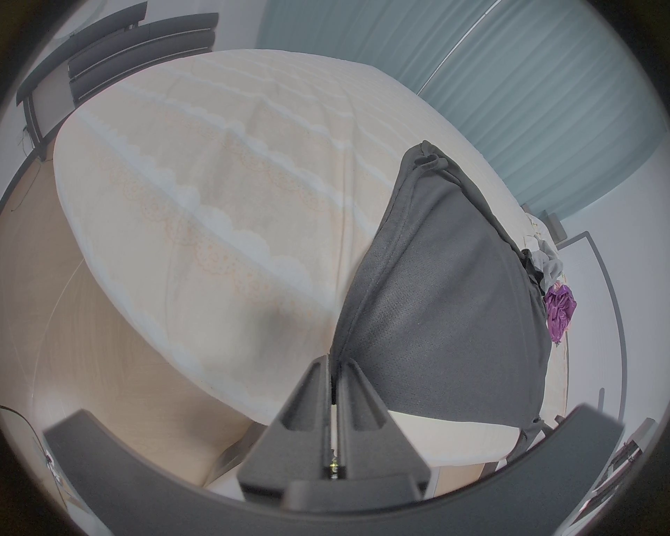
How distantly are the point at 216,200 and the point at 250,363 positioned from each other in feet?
0.333

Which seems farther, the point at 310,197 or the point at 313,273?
the point at 310,197

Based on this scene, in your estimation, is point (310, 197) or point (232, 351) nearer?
point (232, 351)

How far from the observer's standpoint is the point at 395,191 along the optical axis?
0.608 ft

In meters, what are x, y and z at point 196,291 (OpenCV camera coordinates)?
(-0.074, 0.013, 0.083)

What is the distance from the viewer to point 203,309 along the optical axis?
0.083m

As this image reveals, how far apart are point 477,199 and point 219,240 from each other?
384mm

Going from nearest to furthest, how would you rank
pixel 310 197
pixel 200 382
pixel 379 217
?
pixel 200 382
pixel 310 197
pixel 379 217

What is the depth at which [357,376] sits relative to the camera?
0.071 meters

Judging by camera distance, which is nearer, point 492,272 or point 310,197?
point 310,197

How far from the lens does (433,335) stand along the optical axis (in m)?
0.141

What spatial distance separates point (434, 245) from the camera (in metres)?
0.171

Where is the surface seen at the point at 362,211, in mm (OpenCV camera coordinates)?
(24, -49, 152)

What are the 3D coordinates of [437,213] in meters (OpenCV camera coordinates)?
(0.123, -0.065, 0.193)

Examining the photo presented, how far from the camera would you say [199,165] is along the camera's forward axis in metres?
0.103

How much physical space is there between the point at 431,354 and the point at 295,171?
0.192 m

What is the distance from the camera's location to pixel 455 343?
147mm

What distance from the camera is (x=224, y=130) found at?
12.1 centimetres

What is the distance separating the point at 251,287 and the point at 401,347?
113 millimetres

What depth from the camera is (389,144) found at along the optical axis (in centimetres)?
23.5

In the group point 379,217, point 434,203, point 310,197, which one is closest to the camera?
point 310,197

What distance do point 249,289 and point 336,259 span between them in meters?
0.059

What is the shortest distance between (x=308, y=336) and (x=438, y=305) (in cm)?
12.1
